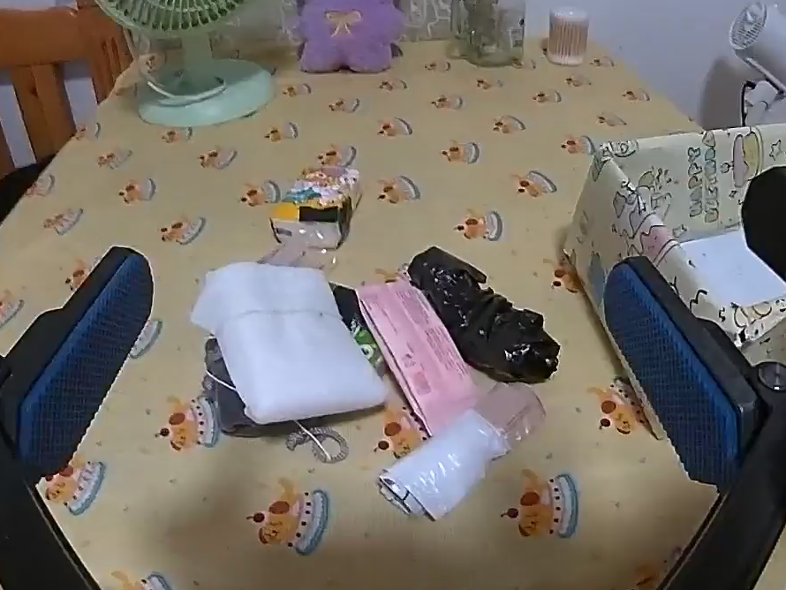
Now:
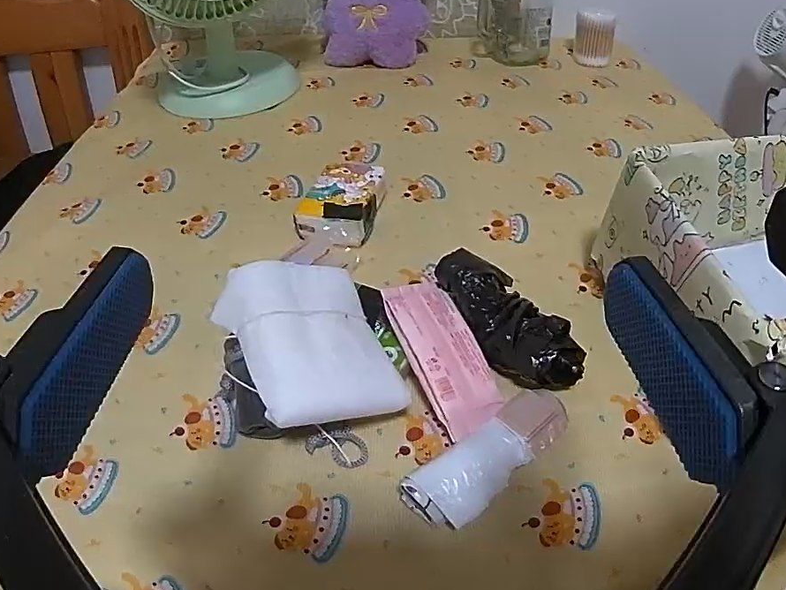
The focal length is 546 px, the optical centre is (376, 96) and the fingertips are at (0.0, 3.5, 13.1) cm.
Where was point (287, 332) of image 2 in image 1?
[265, 331]
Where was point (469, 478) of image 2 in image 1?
[446, 469]
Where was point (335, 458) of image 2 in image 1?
[315, 454]
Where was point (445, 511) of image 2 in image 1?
[423, 503]
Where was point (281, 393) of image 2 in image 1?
[260, 391]
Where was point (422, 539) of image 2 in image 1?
[402, 530]
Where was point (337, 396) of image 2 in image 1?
[315, 392]
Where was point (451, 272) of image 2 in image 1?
[424, 270]
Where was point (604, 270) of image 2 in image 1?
[578, 265]
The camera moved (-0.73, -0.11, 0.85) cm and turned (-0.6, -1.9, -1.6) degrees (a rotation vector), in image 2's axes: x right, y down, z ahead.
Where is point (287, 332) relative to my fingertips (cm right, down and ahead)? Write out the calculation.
In image 1: (265, 331)
Lens distortion: too large to triangulate
Depth: about 23.0 cm
Right of the camera: about -4.1 cm
Down from the camera: about 10.7 cm
From the fingertips = (right, down, depth) - fingertips = (-4.1, 10.7, 23.0) - (0.0, 3.5, 13.1) = (-4.1, 7.2, 9.9) cm
Would closing now pinch that exact spot? no
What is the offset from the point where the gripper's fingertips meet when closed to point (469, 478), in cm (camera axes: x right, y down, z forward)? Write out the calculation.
In image 1: (446, 469)
Lens distortion: too large to triangulate
Depth: about 19.5 cm
Right of the camera: about 4.1 cm
Down from the camera: about 16.8 cm
From the fingertips = (right, down, depth) - fingertips = (4.1, 16.8, 19.5) - (0.0, 3.5, 13.1) = (4.1, 13.3, 6.4) cm
Would closing now pinch that exact spot? no
